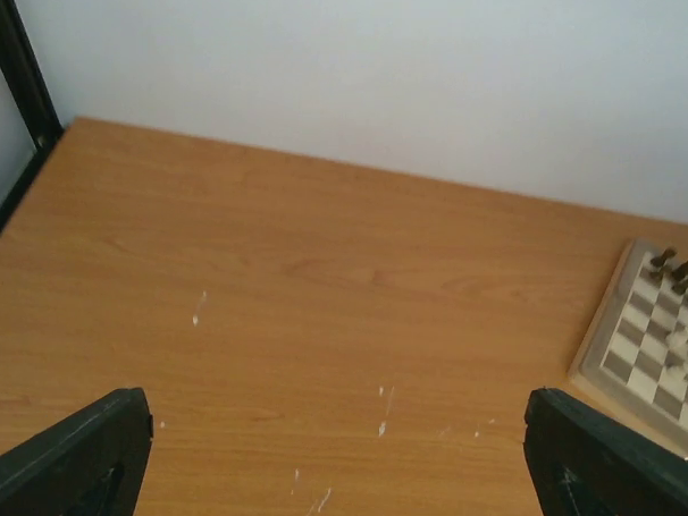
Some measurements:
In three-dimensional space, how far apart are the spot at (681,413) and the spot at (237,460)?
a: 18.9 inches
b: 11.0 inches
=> a
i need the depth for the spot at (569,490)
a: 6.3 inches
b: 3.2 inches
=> b
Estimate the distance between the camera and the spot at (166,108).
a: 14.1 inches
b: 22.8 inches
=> b
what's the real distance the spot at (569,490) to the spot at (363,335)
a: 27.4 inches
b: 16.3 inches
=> b
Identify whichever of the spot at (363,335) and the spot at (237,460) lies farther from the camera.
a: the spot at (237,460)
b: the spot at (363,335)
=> b
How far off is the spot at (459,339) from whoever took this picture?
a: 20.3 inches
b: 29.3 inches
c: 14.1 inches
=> a
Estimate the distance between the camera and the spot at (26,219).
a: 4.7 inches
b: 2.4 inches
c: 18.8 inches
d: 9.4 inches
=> c
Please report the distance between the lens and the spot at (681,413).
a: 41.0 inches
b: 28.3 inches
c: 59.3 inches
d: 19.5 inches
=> d
